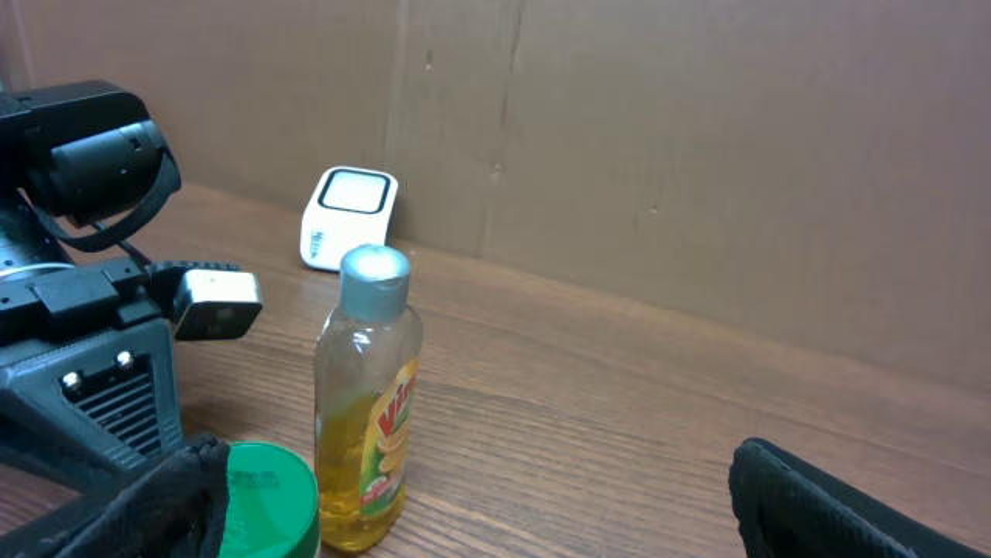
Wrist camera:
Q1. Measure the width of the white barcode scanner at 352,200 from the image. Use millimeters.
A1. Maybe 90 mm.

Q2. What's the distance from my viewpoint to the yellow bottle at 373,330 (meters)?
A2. It's roughly 0.223 m from the lens.

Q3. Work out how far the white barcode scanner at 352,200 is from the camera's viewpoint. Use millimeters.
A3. Roughly 563 mm from the viewpoint.

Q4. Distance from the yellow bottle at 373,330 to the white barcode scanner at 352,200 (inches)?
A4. My estimate is 14.6 in.

